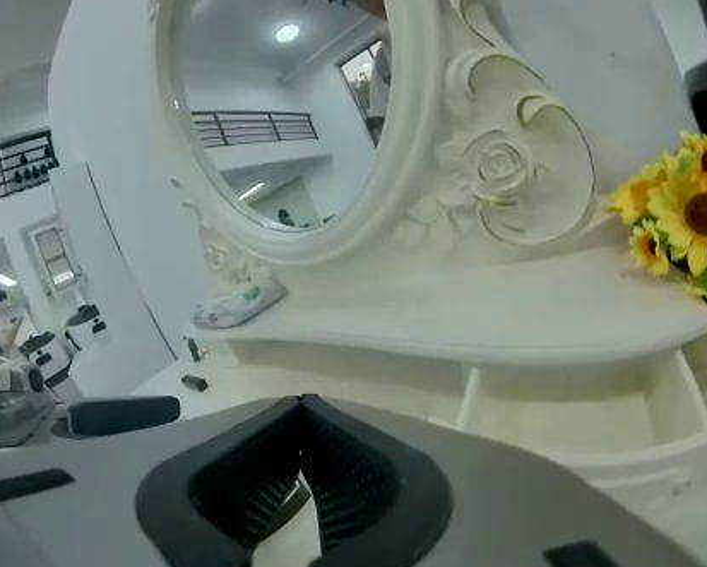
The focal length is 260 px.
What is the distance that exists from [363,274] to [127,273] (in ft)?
5.21

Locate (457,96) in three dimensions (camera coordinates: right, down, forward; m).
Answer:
(0.102, -0.167, 0.204)

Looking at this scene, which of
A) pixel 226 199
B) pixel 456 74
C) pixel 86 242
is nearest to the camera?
pixel 456 74

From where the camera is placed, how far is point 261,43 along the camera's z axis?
3.00 metres

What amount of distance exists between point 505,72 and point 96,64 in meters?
1.36

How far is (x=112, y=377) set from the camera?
3.594 feet

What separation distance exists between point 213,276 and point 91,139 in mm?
1274

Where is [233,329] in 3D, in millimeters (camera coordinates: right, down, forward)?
(-187, 76, 379)

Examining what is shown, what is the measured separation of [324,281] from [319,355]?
0.12m

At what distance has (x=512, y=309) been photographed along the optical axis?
192mm

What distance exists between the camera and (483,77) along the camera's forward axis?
7.33 inches

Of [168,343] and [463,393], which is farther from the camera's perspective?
[168,343]

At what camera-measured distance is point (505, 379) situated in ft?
0.58

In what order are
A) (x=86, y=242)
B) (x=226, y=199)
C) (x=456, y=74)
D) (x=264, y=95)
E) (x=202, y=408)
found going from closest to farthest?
(x=456, y=74) → (x=202, y=408) → (x=226, y=199) → (x=86, y=242) → (x=264, y=95)

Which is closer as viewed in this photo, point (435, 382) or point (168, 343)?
point (435, 382)

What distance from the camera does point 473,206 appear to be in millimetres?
248

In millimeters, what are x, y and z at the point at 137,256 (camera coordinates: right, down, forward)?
(-1045, -127, 991)

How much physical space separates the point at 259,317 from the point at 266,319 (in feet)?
0.08

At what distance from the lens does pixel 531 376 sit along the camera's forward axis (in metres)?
0.17

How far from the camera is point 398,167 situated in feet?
0.83

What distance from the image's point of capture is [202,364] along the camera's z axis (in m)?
0.51

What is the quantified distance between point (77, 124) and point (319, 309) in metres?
1.92

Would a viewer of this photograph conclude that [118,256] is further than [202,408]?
Yes
